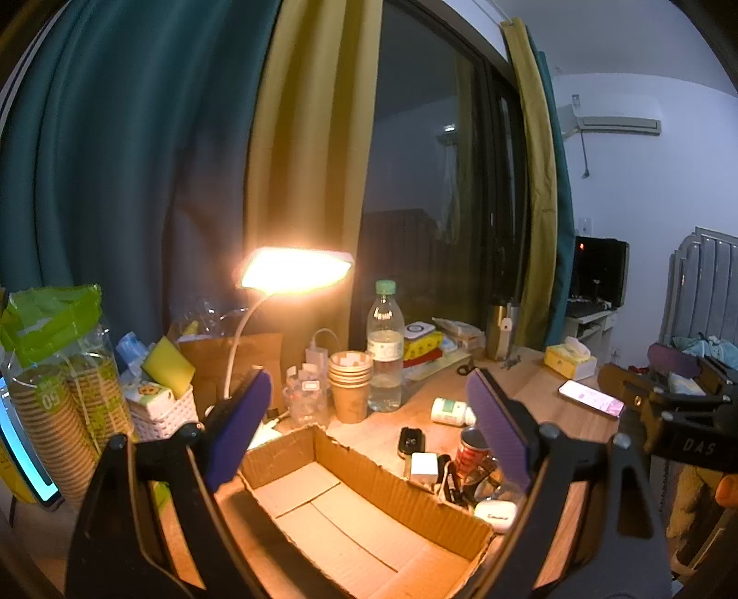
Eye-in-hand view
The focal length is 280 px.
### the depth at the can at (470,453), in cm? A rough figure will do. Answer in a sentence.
The can at (470,453) is at a depth of 30 cm.

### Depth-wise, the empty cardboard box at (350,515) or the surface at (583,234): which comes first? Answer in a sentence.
In the depth comparison of the empty cardboard box at (350,515) and the surface at (583,234), the closer one is the empty cardboard box at (350,515).

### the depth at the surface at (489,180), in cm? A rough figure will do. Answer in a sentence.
The surface at (489,180) is at a depth of 114 cm.

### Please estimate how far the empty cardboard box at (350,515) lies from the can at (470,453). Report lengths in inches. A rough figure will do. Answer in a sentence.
As the crow flies, the empty cardboard box at (350,515) to the can at (470,453) is 6 in.

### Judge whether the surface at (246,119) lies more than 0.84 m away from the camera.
no

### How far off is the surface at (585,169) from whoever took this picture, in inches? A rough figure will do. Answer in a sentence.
Looking through the camera, the surface at (585,169) is about 59 in away.

